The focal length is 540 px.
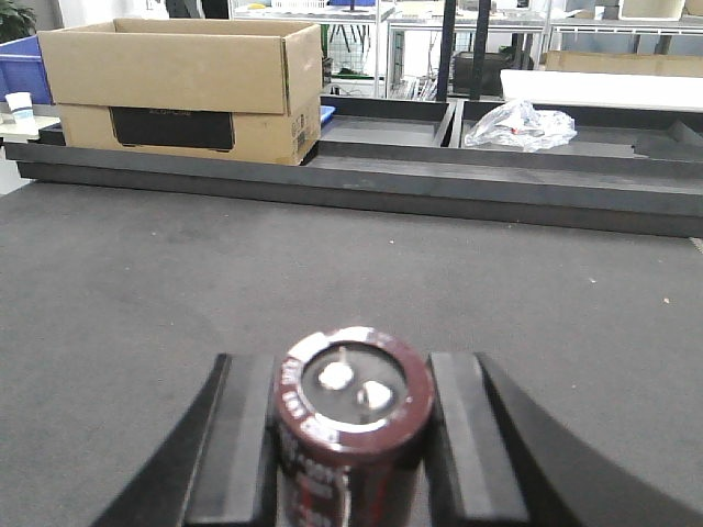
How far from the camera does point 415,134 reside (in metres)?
1.694

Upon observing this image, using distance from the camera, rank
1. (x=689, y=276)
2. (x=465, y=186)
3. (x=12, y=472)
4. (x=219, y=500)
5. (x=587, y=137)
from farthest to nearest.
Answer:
1. (x=587, y=137)
2. (x=465, y=186)
3. (x=689, y=276)
4. (x=12, y=472)
5. (x=219, y=500)

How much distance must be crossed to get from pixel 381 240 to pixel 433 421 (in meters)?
0.806

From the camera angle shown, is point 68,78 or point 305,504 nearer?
point 305,504

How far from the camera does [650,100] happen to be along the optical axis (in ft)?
6.399

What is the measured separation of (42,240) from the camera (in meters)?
0.899

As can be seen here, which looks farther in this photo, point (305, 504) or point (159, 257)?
point (159, 257)

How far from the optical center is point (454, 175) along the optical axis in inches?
44.43

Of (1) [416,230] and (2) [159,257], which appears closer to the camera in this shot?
(2) [159,257]

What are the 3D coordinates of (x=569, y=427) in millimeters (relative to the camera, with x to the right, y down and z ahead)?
(218, 184, 546)

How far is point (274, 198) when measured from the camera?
1.021 meters

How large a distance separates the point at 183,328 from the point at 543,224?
0.618 m

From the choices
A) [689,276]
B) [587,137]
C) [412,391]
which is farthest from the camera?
[587,137]

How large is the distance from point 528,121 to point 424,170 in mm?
596

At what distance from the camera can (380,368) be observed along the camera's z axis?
0.325 ft

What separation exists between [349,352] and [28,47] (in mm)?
2111

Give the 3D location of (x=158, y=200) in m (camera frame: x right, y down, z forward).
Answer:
(-0.373, -0.085, 1.046)

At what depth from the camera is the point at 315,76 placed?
3.707ft

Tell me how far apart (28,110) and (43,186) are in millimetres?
663

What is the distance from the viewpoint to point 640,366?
0.627 metres

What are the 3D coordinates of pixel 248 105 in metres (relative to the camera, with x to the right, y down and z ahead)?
(-0.186, -0.250, 0.974)

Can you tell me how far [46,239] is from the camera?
2.962ft

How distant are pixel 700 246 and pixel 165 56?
955mm
